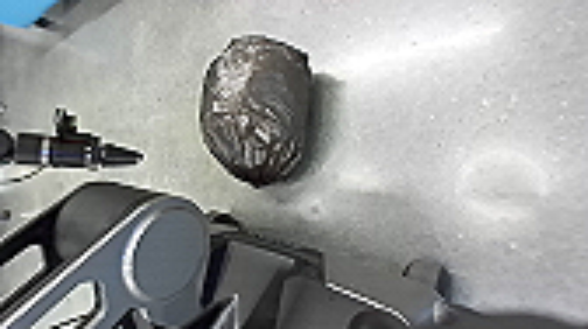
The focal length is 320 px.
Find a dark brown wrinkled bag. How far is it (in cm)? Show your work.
Pixel: (257, 82)
Edge pixels: (244, 178), (264, 40)
Size in the image = √((264 − 244)² + (178 − 40)²) = 139 px
Actual size ≈ 32.5 cm
Depth = focal length × actual size ÷ size in the image = 320 × 32.5 ÷ 139 = 74.8 cm
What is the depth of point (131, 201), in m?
0.350
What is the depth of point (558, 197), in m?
0.560
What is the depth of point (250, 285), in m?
0.629
